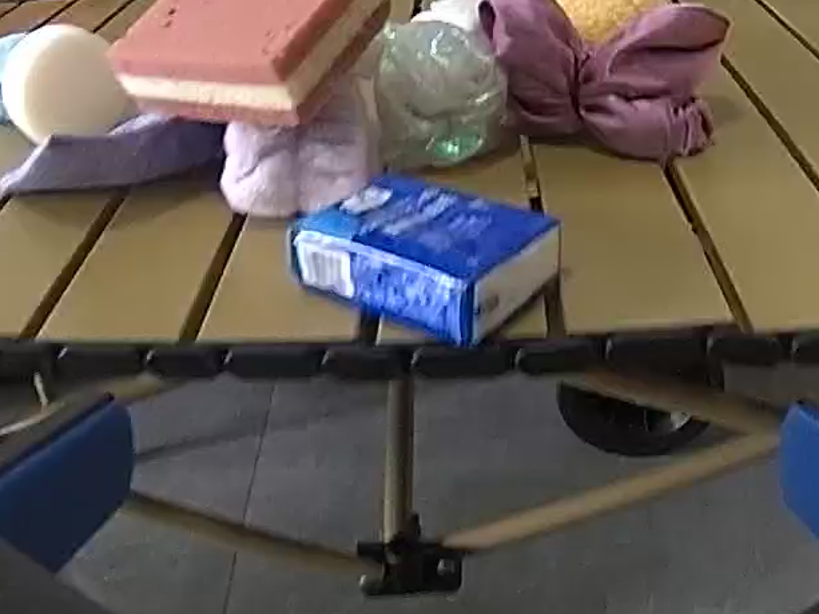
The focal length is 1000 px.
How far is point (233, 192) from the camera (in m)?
0.381
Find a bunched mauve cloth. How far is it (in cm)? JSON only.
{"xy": [612, 67], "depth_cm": 41.8}
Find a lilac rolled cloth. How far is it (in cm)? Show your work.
Location: (297, 162)
Opposite edges: (221, 187), (378, 126)
Span in the image = sqrt((378 - 221)**2 + (187 - 126)**2) = 168 px
Actual span ~ 6.6 cm
Distance from the camera = focal length * actual span / span in the image = 1000 * 6.6 / 168 = 39.3 cm
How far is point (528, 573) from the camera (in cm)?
84.3
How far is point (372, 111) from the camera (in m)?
0.402
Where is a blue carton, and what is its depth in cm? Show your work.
Location: (428, 255)
Opposite edges: (288, 225), (541, 289)
Span in the image = sqrt((541 - 288)**2 + (289 - 225)**2) = 261 px
Actual span ~ 8.7 cm
Distance from the camera = focal length * actual span / span in the image = 1000 * 8.7 / 261 = 33.3 cm
